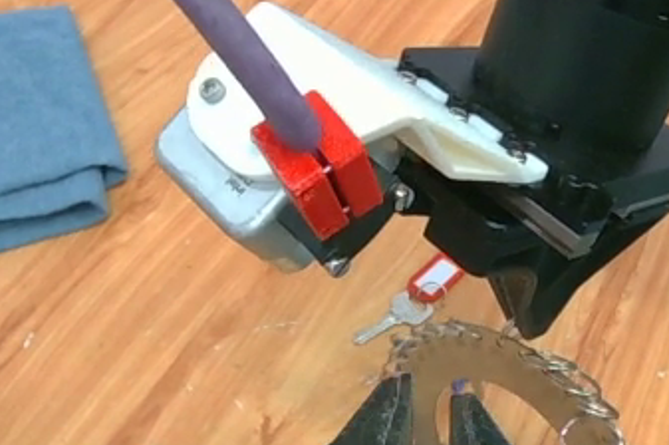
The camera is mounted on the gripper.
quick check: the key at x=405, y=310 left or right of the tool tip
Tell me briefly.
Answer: The answer is left.
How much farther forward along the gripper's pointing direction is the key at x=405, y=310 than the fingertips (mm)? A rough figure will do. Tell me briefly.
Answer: I'd say 219 millimetres.
